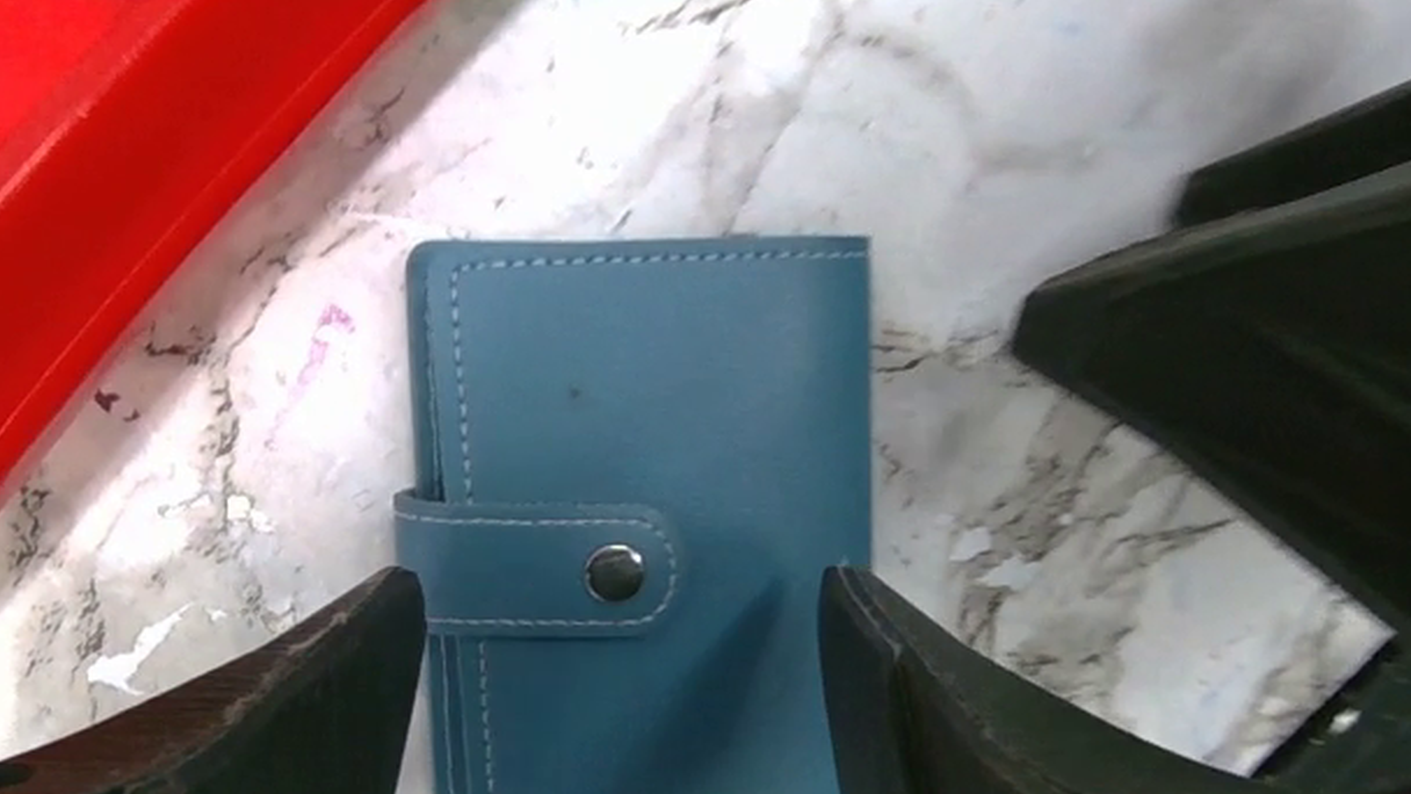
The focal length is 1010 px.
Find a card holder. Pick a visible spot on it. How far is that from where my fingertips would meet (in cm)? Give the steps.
Where the fingertips would meet: pixel (624, 592), depth: about 14.9 cm
Card holder: pixel (655, 409), depth: about 15.9 cm
Forward = object depth - fingertip depth = 15.9 - 14.9 = 1.0 cm
Right of the fingertips: about 0.4 cm
Down from the fingertips: about -2.7 cm
Distance = sqrt(forward^2 + right^2 + down^2) = sqrt(1.0^2 + 0.4^2 + (-2.7)^2) = 2.9 cm
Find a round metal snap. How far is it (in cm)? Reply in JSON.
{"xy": [618, 572], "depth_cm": 15.9}
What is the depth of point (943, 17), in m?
0.182
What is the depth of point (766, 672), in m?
0.169
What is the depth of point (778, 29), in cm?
17.7
